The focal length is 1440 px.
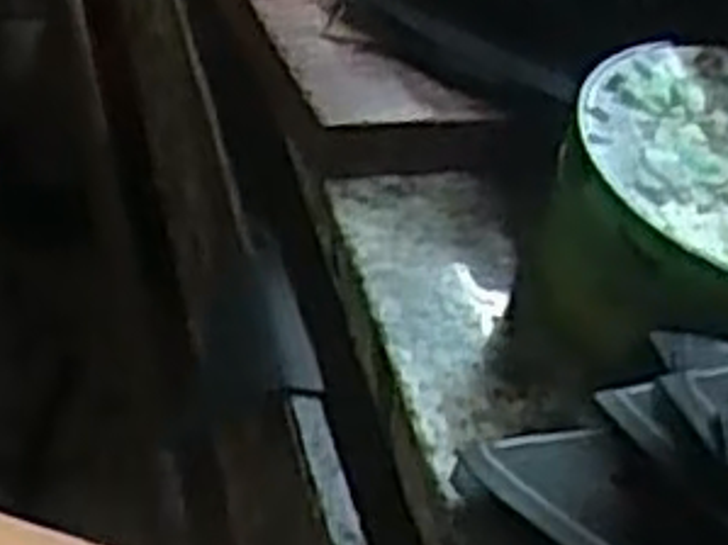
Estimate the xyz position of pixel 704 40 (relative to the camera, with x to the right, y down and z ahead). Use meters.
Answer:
(0.095, -0.066, 0.429)

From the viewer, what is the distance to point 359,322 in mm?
415

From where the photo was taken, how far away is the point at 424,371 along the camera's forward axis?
39.3 cm

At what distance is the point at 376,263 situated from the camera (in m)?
0.421

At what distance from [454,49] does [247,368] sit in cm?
12.4

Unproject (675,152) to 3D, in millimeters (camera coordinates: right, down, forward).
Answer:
(80, -32, 396)

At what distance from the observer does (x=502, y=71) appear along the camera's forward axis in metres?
0.450

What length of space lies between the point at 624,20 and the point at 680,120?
0.150ft

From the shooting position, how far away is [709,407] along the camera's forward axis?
1.101 feet

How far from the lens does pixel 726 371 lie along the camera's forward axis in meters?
0.343

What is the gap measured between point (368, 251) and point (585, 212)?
65 millimetres

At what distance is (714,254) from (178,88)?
0.871 feet

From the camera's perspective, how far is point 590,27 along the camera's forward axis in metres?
0.444

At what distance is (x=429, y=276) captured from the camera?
1.384 feet

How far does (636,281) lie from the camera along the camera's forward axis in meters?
0.385

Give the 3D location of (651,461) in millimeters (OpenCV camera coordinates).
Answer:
(63, 42, 342)
